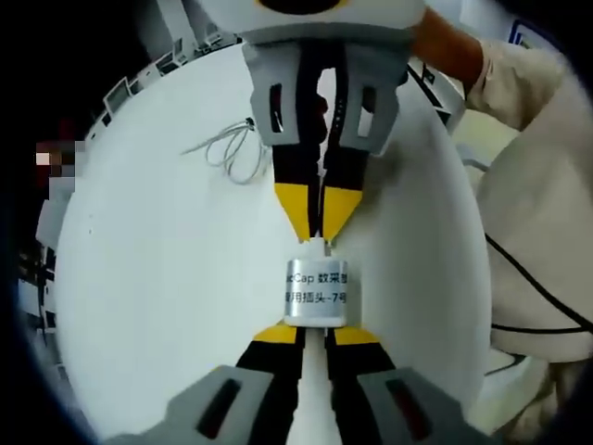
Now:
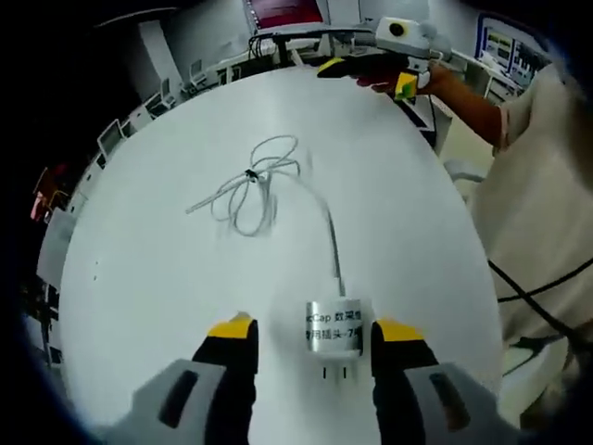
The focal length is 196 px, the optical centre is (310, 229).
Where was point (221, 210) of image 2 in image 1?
[216, 156]
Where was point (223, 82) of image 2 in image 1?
[239, 42]
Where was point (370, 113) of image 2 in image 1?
hidden
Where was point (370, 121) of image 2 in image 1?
hidden
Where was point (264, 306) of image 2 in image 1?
[246, 257]
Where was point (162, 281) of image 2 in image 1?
[150, 228]
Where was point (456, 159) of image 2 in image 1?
[467, 144]
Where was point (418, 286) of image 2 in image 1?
[411, 258]
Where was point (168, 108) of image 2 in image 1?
[179, 66]
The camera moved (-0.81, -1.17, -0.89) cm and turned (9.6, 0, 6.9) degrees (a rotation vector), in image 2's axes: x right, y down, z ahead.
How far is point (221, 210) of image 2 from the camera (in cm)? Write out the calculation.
In image 1: (216, 156)
Lens distortion: too large to triangulate
Depth ≈ 21.0 cm
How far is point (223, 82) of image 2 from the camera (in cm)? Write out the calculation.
In image 1: (239, 42)
Lens distortion: too large to triangulate
Depth ≈ 151.8 cm
